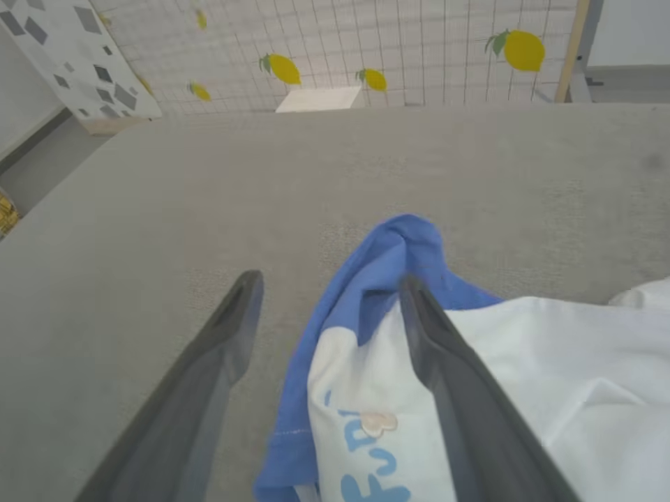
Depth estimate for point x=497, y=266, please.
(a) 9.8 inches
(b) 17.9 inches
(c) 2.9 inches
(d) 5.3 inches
(a)
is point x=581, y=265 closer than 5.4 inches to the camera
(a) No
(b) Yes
(a)
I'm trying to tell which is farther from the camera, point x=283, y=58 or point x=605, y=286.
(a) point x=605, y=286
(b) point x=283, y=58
(b)
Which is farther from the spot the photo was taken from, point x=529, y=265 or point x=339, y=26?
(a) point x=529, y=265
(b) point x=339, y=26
(b)
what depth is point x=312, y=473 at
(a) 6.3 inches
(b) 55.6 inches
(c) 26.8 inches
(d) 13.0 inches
(a)
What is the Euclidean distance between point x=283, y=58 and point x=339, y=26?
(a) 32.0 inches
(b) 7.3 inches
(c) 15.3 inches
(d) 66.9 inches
(b)
